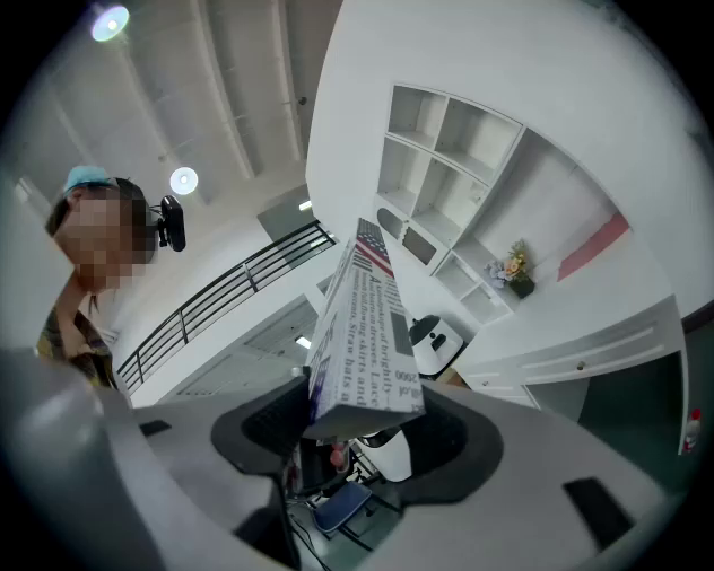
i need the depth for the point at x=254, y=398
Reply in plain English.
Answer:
It's roughly 62 mm from the lens.
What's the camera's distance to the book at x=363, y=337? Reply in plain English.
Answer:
Depth: 80 mm.
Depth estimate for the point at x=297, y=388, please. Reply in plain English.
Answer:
That's 79 mm.
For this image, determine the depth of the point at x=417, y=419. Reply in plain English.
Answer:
Depth: 72 mm.
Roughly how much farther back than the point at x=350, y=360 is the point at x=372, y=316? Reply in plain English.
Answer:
The gap is 25 mm.
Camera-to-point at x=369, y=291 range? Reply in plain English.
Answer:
Its depth is about 107 mm.
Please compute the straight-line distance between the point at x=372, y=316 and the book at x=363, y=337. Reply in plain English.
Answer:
17 mm or so.
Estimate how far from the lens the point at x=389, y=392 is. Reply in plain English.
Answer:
About 64 mm.
